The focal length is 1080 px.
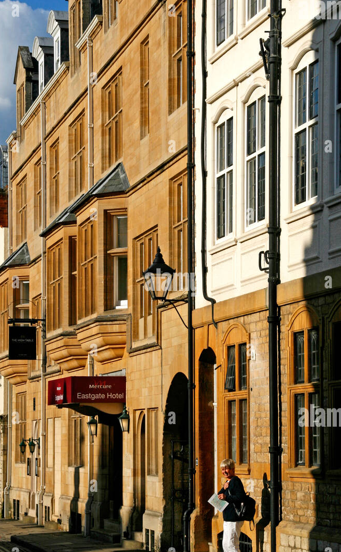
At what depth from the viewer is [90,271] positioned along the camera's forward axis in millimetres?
27878

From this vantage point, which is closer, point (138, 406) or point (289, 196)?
point (289, 196)

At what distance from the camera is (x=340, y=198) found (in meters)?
14.9

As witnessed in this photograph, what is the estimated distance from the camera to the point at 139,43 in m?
25.0

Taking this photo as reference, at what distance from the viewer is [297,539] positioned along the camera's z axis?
612 inches

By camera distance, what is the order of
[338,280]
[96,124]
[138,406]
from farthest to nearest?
1. [96,124]
2. [138,406]
3. [338,280]

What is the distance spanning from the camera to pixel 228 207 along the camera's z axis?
1957cm

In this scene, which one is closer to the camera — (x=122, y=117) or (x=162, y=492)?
(x=162, y=492)

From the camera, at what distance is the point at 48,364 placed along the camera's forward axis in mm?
34971

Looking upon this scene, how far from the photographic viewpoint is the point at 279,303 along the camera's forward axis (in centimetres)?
1680

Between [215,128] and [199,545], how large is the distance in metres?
7.71

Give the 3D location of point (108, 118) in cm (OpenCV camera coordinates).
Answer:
(-163, -411, 2837)

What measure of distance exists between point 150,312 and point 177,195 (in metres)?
3.01

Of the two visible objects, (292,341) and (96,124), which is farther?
(96,124)

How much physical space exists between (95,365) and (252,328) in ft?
37.1

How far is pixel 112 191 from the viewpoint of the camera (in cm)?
2581

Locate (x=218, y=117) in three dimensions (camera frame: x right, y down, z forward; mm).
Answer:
(893, -2934, 20060)

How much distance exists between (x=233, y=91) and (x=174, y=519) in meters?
8.60

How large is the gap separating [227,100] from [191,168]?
6.35 feet

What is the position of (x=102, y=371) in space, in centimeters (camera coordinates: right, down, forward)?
(-174, 244, 2773)

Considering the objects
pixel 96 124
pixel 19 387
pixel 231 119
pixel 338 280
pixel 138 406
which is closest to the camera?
pixel 338 280

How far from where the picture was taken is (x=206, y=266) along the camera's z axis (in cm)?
2039

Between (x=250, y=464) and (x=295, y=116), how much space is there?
18.6 ft
